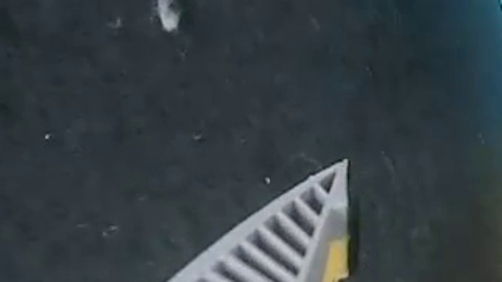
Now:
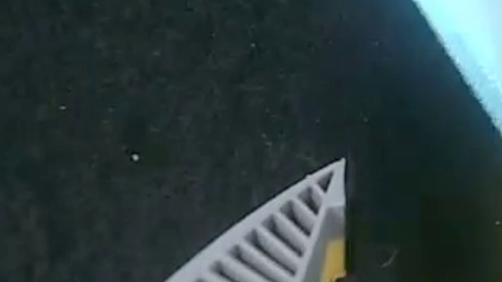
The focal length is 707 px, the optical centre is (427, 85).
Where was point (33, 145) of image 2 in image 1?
[172, 173]
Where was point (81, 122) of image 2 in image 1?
[213, 150]
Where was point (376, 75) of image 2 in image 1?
[491, 96]
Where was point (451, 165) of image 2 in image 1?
out of view
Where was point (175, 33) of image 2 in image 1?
[292, 62]
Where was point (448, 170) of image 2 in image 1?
out of view
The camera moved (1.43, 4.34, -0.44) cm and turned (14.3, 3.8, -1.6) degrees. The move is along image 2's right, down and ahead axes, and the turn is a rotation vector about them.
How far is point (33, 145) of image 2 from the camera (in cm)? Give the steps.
Same point in image 1: (172, 173)
Lens distortion: small
With the camera's turn undone = (172, 173) rotated by (-14.3, -3.8, 1.6) degrees = (93, 359)
Shift in y = 359 - 145 = 214 px
Pixels from centre = 359 - 85 = 274 px
Depth = (focal length · move down - pixels from centre · move ahead) / shift = (707 · 4.34 - 274 · (-0.44)) / 214 = (3068.38 - (-120.56)) / 214 = 3188.94 / 214 = 14.9 cm
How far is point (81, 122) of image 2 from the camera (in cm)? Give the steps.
Same point in image 1: (213, 150)
Lens distortion: small
With the camera's turn undone = (213, 150) rotated by (-14.3, -3.8, 1.6) degrees = (142, 333)
Shift in y = 333 - 122 = 211 px
Pixels from centre = 333 - 85 = 248 px
Depth = (focal length · move down - pixels from centre · move ahead) / shift = (707 · 4.34 - 248 · (-0.44)) / 211 = (3068.38 - (-109.12)) / 211 = 3177.5 / 211 = 15.1 cm
